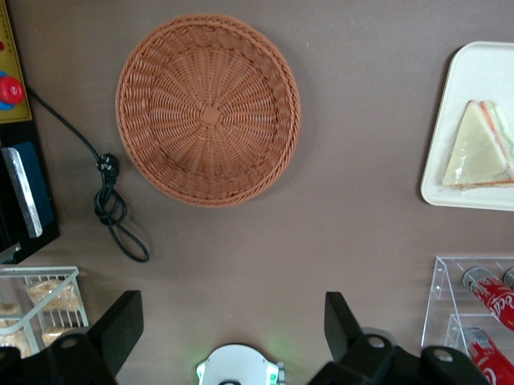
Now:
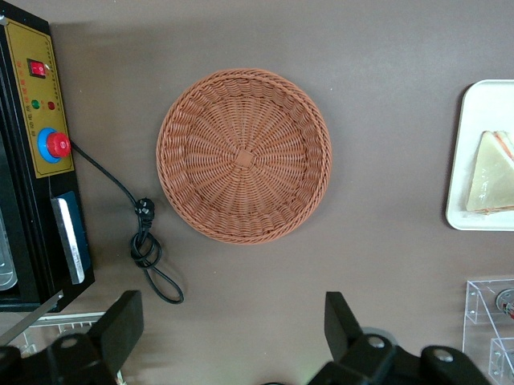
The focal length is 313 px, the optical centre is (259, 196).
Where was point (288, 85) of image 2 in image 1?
[257, 36]
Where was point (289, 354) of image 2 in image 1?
[254, 317]
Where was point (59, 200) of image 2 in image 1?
[11, 150]
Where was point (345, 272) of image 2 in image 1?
[313, 241]
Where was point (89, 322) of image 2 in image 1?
[56, 277]
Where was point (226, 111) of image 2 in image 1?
[193, 62]
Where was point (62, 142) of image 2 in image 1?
[12, 87]
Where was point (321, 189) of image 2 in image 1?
[288, 153]
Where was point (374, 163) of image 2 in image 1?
[349, 129]
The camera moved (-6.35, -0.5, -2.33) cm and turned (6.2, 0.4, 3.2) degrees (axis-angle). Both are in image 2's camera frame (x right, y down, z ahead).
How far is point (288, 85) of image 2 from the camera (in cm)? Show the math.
Match in image 1: (257, 36)
Lens distortion: small
Without the rotation = (257, 36) rotated by (-6.2, -0.4, -3.2) degrees = (247, 77)
Disparity in x = 247 − 288 = -41 px
Pixels from centre = 247 − 259 = -12 px
Depth = (focal length × move right − pixels from centre × move ahead) / disparity = (313 × (-6.35) − (-12) × (-2.33)) / (-41) = (-1987.55 − 27.96) / (-41) = -2015.51 / (-41) = 49.2 cm
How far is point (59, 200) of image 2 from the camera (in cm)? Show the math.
Match in image 1: (11, 150)
Lens distortion: small
Without the rotation = (11, 150) rotated by (-6.2, -0.4, -3.2) degrees = (8, 198)
Disparity in x = 8 − 59 = -51 px
Pixels from centre = 8 − 259 = -251 px
Depth = (focal length × move right − pixels from centre × move ahead) / disparity = (313 × (-6.35) − (-251) × (-2.33)) / (-51) = (-1987.55 − 584.83) / (-51) = -2572.38 / (-51) = 50.4 cm
